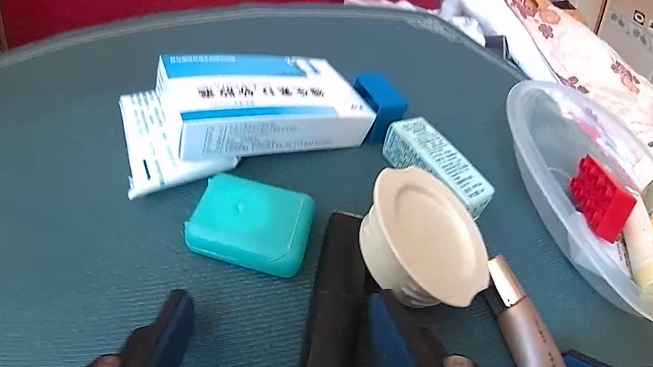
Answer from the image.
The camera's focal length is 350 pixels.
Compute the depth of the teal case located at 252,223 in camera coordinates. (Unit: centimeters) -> 13.9 cm
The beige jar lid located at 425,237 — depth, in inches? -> 5.0 in
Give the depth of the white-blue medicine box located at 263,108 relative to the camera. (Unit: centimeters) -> 15.8 cm
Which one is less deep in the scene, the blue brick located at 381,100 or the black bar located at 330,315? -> the black bar
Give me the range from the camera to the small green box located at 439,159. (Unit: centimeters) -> 16.4 cm
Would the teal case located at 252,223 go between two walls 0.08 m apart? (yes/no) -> yes
